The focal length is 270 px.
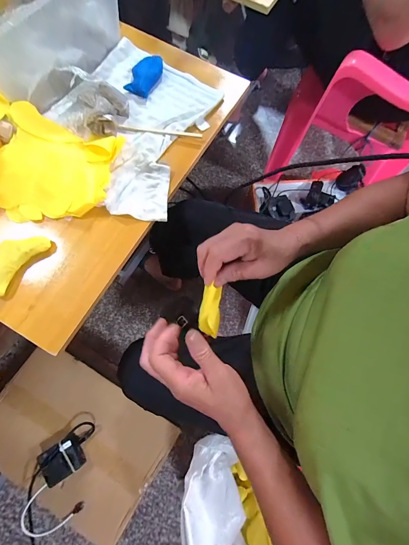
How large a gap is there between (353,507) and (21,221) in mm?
533

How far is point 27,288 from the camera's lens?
0.410 m

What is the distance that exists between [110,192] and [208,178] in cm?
65.9

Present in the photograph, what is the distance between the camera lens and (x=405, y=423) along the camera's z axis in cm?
17.9

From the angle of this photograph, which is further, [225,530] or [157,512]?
[157,512]

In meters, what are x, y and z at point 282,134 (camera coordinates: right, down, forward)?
(0.279, -0.492, 0.960)

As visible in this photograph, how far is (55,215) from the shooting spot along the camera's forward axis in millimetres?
439

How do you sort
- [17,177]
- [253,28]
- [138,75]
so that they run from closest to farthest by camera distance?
[17,177]
[138,75]
[253,28]

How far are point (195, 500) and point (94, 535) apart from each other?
257 mm

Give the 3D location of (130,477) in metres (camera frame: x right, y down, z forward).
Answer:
(-0.172, 0.475, 0.625)

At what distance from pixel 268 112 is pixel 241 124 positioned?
0.152 meters

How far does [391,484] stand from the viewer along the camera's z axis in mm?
173

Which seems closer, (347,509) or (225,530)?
(347,509)

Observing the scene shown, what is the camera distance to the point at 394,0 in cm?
45.7

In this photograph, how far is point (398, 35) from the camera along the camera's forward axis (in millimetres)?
514

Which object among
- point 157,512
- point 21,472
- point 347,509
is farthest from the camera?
point 157,512

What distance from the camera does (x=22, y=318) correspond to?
0.393 metres

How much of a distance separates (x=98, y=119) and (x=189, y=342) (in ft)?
1.364

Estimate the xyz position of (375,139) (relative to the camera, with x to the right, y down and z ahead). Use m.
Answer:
(0.461, -0.359, 0.727)

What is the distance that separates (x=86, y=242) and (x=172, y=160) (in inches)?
8.02

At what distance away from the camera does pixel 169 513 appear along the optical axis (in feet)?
2.439

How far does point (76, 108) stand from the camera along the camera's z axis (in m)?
0.481

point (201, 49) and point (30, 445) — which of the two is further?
point (201, 49)
